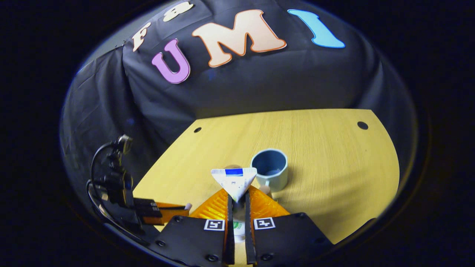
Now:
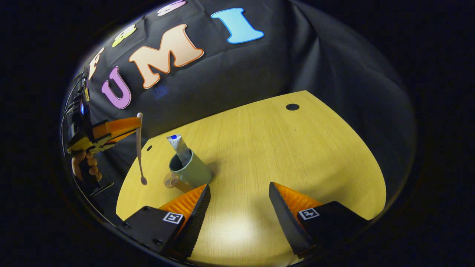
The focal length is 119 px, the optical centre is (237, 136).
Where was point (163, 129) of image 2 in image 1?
[218, 113]
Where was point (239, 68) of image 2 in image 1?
[321, 71]
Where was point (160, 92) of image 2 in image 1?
[228, 74]
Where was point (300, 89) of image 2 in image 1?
[366, 108]
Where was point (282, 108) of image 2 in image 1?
[354, 123]
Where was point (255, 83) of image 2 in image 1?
[331, 90]
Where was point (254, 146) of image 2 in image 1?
[331, 158]
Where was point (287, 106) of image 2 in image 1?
[358, 123]
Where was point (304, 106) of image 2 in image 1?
[371, 127]
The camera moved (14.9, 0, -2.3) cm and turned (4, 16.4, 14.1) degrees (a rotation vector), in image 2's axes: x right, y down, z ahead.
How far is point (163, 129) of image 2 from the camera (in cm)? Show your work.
Same point in image 1: (218, 113)
Lens distortion: too large to triangulate
Depth by eye ~ 66.8 cm
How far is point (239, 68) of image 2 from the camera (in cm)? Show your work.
Same point in image 1: (321, 71)
Lens distortion: too large to triangulate
Depth by eye ~ 45.8 cm
